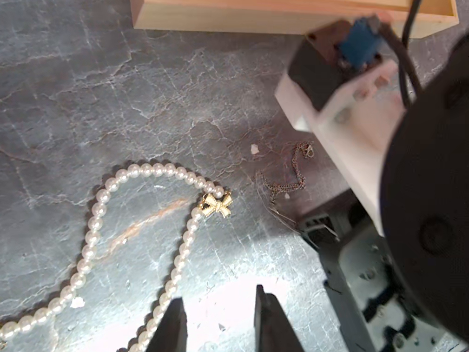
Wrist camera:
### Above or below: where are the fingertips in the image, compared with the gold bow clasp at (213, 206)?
In the image, the fingertips are below the gold bow clasp at (213, 206).

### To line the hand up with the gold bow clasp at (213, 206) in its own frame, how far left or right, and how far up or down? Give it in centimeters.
Move 0.7 centimeters to the left and 4.7 centimeters down.

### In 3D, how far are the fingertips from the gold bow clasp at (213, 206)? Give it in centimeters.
Estimated at 11.5 centimeters.

